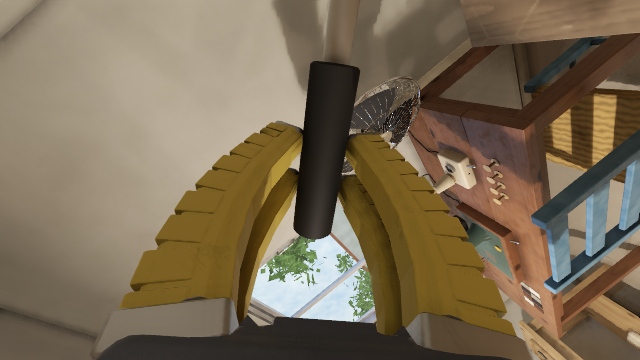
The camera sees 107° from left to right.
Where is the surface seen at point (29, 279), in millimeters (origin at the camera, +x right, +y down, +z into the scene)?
(-1183, 405, 966)

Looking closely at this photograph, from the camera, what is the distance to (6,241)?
2.911 feet

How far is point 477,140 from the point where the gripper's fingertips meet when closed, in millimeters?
837

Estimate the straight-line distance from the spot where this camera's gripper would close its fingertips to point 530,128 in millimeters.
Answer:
723

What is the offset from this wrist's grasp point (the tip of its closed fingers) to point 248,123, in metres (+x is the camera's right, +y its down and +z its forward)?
(-0.295, -0.222, 0.831)

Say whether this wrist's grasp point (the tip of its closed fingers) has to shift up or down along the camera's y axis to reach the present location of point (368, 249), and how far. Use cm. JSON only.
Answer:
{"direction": "down", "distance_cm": 4.4}

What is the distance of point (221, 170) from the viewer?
0.094 m

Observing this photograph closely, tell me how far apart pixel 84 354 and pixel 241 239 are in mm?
1662

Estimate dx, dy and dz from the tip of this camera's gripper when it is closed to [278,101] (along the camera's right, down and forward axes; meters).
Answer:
(-0.172, -0.313, 0.831)

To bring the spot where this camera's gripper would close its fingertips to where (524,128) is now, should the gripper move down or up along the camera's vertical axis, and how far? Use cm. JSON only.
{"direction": "up", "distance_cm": 12.2}

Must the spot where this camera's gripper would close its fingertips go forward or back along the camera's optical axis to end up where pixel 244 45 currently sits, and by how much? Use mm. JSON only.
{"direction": "forward", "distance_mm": 716}

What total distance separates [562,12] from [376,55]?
813 millimetres

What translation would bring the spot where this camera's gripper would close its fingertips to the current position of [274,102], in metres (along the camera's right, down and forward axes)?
(-0.188, -0.308, 0.828)

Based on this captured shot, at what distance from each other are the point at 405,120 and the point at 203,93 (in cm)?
74.4

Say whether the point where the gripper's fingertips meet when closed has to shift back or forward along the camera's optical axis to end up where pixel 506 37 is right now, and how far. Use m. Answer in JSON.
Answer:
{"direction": "forward", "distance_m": 0.211}

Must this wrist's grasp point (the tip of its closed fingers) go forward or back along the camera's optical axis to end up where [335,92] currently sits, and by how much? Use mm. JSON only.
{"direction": "back", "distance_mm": 32}

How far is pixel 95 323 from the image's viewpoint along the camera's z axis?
113.8 centimetres

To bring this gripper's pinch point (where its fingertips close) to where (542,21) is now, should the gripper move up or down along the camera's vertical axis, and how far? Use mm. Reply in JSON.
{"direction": "up", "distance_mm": 194}

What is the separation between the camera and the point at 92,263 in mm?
1017

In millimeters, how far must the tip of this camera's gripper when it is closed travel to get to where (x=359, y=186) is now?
27
